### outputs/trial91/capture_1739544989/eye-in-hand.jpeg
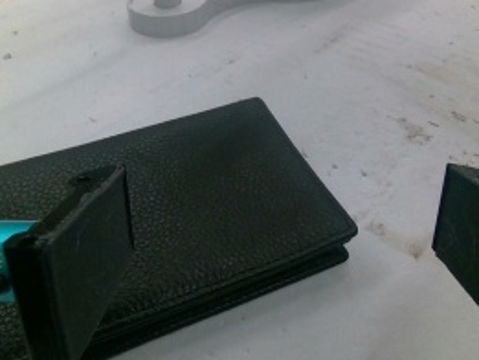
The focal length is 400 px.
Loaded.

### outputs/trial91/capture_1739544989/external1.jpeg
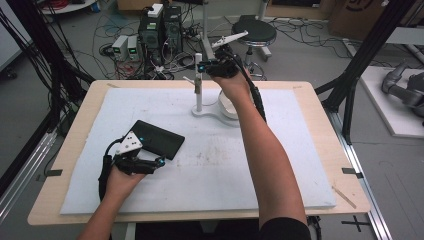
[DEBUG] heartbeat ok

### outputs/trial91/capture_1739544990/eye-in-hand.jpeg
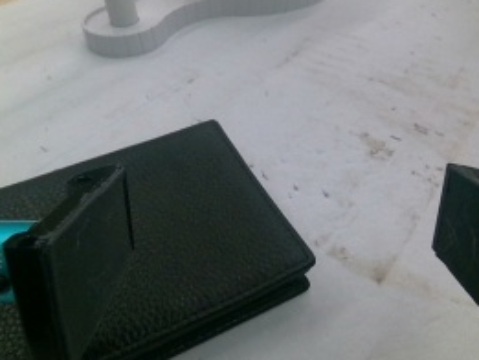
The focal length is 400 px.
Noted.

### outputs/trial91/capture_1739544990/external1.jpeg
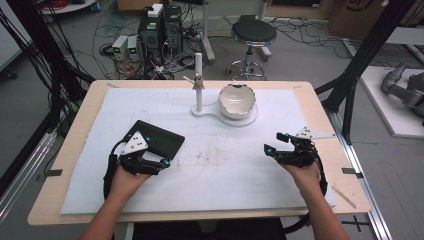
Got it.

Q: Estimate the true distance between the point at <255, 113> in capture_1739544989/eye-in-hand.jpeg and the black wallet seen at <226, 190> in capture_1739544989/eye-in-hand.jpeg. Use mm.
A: 51 mm
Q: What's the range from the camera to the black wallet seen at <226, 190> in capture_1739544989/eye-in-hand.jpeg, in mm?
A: 162 mm
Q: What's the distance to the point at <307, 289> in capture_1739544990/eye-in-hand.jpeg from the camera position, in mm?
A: 150 mm
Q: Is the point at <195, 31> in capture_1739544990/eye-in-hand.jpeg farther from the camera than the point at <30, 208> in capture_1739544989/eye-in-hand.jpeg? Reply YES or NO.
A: YES
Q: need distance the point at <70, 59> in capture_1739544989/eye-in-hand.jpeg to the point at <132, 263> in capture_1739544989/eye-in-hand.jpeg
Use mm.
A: 184 mm
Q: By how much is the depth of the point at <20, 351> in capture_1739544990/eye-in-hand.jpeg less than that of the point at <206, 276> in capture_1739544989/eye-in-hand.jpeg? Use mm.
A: 25 mm
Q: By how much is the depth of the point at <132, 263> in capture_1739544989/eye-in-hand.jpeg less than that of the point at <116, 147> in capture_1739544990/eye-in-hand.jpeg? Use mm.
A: 72 mm
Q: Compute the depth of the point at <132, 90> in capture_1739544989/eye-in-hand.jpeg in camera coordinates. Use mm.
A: 241 mm
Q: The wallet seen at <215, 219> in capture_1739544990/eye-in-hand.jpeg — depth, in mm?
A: 155 mm
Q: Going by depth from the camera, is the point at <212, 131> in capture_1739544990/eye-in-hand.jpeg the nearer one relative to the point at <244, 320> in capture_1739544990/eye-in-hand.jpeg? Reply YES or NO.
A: NO
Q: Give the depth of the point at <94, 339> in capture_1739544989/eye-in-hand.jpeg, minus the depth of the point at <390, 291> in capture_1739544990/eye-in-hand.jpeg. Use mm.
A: -23 mm
